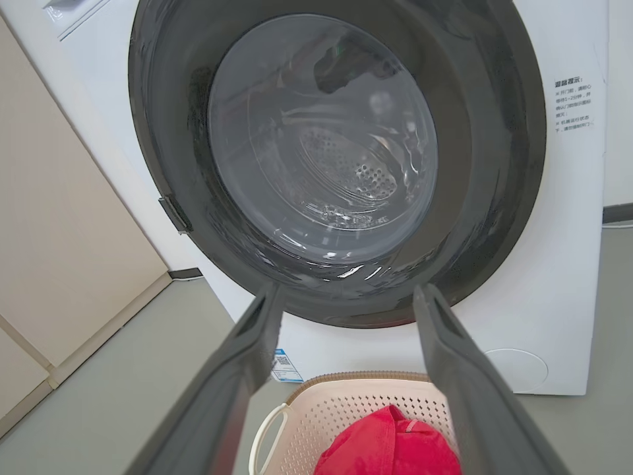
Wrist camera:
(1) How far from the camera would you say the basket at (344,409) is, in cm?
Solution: 50.3
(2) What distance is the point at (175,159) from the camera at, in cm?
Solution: 42.6
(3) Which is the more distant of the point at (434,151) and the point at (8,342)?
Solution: point at (8,342)
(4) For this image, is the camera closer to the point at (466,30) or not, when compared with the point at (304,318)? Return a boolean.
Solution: True
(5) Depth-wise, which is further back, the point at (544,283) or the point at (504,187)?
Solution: point at (544,283)
